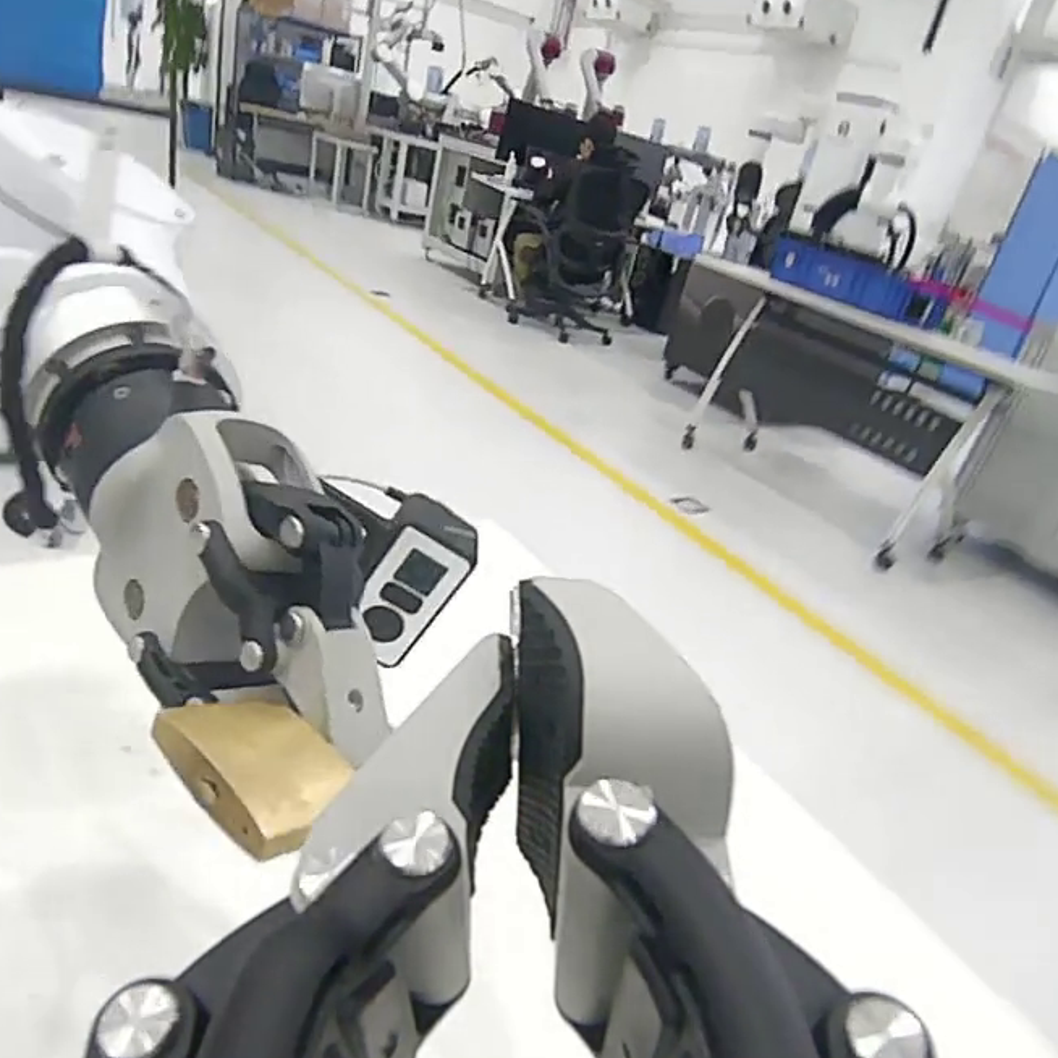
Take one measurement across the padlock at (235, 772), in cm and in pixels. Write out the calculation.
True size ≈ 3.2 cm
Endpoints: (202, 806), (295, 713)
Size in pixels = √((295 − 202)² + (806 − 713)²) = 132 px
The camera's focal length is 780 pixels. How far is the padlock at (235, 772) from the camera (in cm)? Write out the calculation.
Depth = focal length × true size ÷ size in pixels = 780 × 3.2 ÷ 132 = 18.9 cm
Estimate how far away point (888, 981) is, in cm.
38.0
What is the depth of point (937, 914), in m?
1.490
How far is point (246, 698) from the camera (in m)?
0.209
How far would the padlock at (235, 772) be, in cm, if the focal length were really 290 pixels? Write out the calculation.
Depth = focal length × true size ÷ size in pixels = 290 × 3.2 ÷ 132 = 7.0 cm
